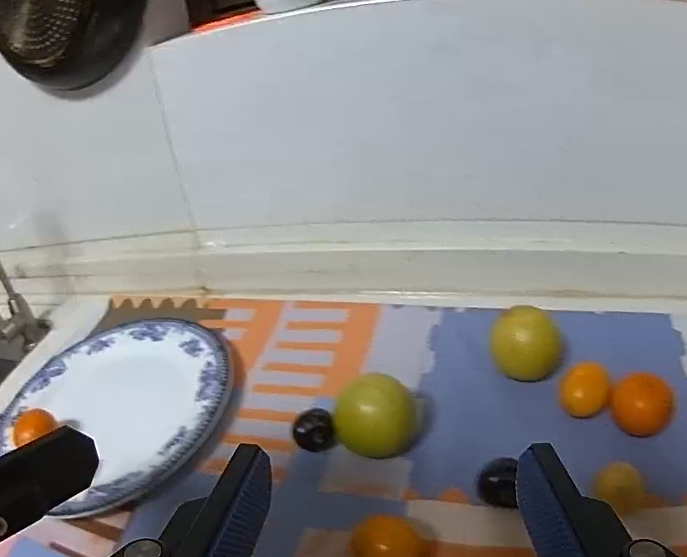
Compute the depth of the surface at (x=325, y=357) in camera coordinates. 38.4 centimeters
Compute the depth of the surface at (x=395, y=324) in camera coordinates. 40.2 centimeters
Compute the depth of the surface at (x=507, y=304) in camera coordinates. 40.3 centimeters
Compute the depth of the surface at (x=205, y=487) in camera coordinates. 29.1 centimeters
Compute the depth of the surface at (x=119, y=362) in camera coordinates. 41.7 centimeters
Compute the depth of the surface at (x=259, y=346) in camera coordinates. 41.0 centimeters
